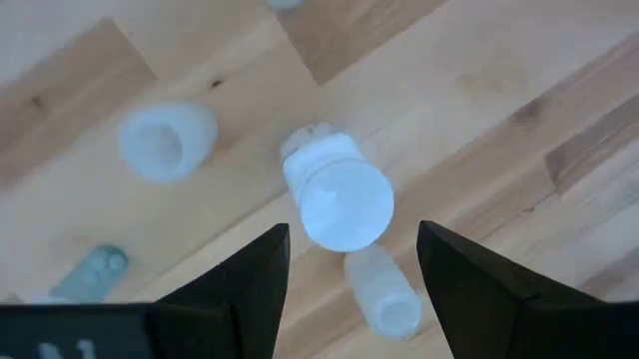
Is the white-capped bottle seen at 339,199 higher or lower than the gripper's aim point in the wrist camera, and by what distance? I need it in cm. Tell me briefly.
0.4 cm up in the tool frame.
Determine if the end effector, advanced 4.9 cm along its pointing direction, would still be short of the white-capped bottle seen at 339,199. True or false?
false
